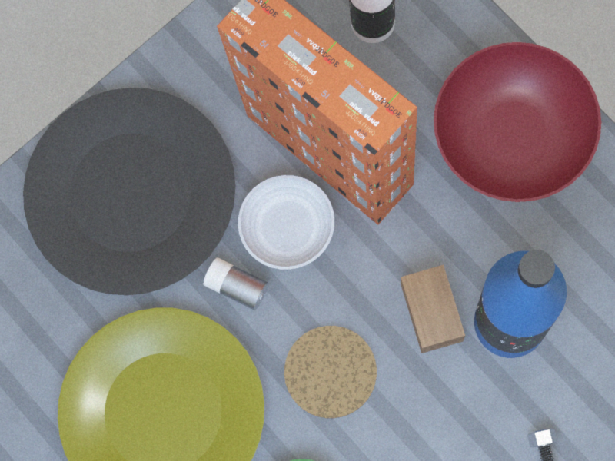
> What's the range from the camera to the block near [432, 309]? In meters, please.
1.50 metres
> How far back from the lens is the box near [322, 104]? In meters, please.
1.30 metres
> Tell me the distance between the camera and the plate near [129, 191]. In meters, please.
1.58 metres
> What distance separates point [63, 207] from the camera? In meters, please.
1.58 metres
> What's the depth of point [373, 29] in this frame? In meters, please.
1.57 metres
